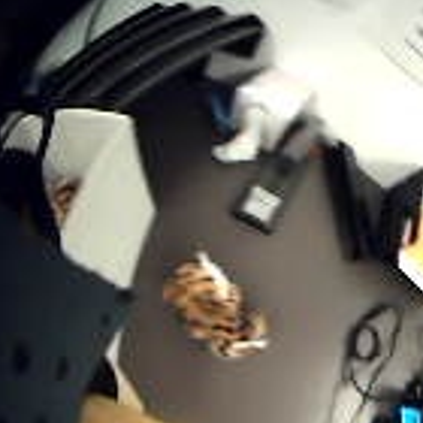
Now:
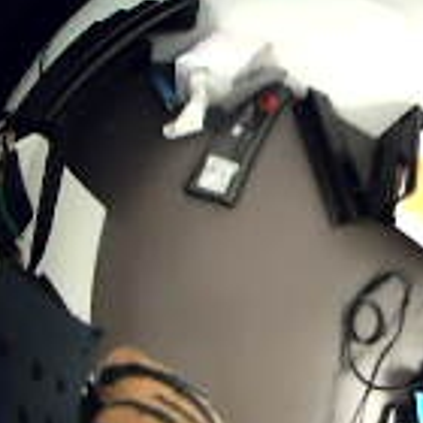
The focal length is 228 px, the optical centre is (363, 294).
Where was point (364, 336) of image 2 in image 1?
[363, 354]
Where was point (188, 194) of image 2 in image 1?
[233, 216]
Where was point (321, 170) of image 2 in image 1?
[341, 212]
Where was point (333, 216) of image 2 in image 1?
[348, 252]
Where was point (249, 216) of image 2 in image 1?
[281, 243]
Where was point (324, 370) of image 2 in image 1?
[326, 380]
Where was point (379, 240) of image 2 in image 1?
[382, 276]
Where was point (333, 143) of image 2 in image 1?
[355, 191]
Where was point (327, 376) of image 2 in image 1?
[328, 386]
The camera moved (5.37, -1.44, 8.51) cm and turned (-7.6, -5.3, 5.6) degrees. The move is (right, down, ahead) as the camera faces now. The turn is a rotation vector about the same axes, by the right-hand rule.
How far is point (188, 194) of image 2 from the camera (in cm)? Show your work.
Match in image 1: (233, 216)
Lens distortion: too large to triangulate
Estimated depth ≈ 27.8 cm
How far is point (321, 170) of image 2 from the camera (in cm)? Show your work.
Match in image 1: (341, 212)
Lens distortion: too large to triangulate
Estimated depth ≈ 40.6 cm
